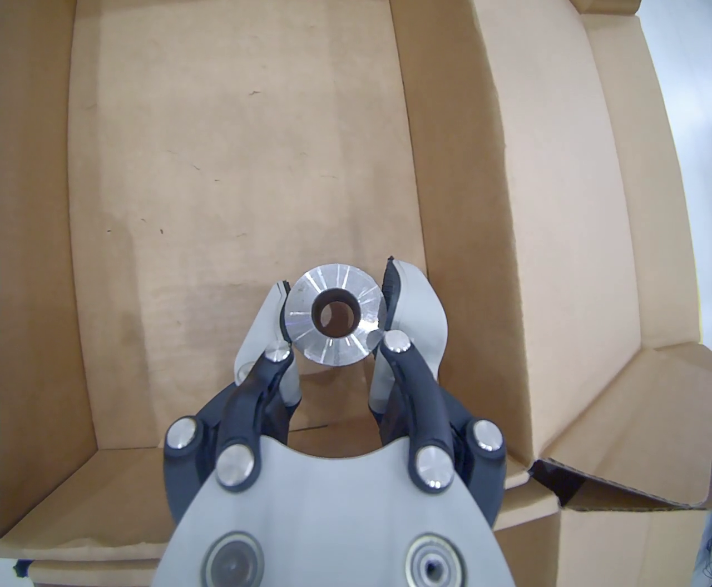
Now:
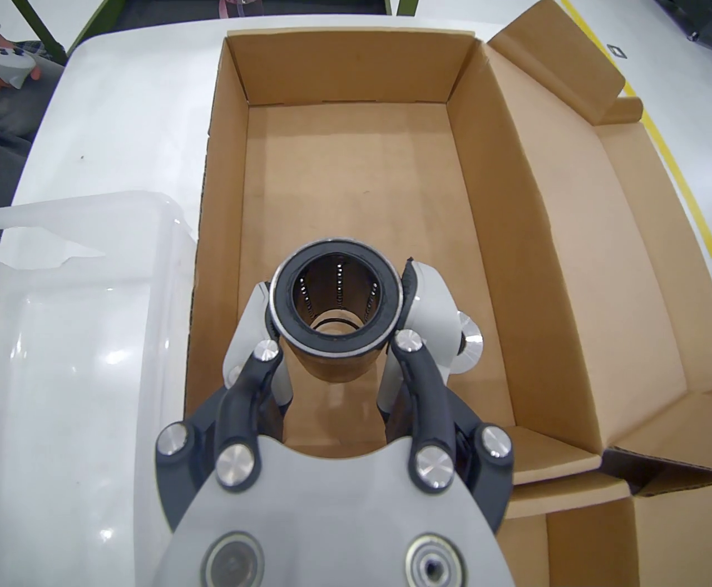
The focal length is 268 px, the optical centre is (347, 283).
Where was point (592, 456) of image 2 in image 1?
[521, 471]
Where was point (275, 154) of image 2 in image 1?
[113, 39]
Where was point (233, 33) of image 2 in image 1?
out of view
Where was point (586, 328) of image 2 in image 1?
[535, 304]
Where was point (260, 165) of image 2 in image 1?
[90, 58]
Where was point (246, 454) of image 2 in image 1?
on the gripper
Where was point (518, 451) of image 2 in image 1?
hidden
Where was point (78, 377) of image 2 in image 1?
out of view
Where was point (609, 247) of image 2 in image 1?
[583, 180]
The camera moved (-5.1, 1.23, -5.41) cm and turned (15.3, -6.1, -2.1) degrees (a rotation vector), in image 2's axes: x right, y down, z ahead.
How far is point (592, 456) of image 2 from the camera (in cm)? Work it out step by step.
Same point in image 1: (521, 471)
Lens distortion: too large to triangulate
Depth by eye ≈ 12.5 cm
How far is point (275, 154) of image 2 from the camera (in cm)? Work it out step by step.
Same point in image 1: (113, 39)
Lens distortion: too large to triangulate
Depth by eye ≈ 24.6 cm
